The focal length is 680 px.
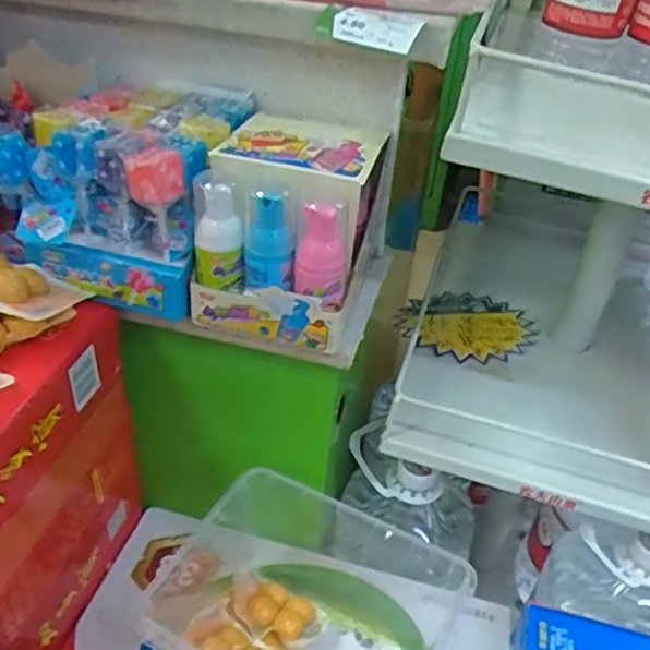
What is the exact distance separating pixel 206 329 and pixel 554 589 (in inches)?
17.45

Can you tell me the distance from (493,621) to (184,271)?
1.328ft

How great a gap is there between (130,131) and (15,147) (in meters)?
0.073

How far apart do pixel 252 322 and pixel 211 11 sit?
0.797ft

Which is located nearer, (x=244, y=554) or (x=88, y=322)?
(x=88, y=322)

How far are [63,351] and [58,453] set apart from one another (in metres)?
0.075

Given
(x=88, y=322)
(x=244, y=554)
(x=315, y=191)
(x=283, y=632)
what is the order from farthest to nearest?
(x=244, y=554)
(x=283, y=632)
(x=88, y=322)
(x=315, y=191)

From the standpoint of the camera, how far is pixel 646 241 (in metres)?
0.796

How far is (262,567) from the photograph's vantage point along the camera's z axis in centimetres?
61.2

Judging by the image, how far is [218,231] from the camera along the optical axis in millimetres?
461

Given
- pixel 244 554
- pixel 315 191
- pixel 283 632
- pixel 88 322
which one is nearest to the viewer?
pixel 315 191

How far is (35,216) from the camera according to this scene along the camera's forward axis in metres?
0.463

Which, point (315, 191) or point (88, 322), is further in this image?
point (88, 322)

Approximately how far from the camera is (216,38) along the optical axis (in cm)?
53.1

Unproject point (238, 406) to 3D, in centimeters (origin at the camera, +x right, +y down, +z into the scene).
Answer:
(-7.5, 7.0, 59.0)

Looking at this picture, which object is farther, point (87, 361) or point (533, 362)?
point (533, 362)

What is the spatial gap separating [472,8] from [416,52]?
5.1 cm

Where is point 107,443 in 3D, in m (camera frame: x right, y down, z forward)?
(-0.173, 0.094, 0.543)

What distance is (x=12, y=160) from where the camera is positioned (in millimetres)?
450

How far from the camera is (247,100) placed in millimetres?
541

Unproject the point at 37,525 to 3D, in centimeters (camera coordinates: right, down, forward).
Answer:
(-19.8, 13.8, 47.2)

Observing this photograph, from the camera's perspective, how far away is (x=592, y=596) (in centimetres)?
64.6

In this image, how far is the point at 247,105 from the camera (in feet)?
1.770
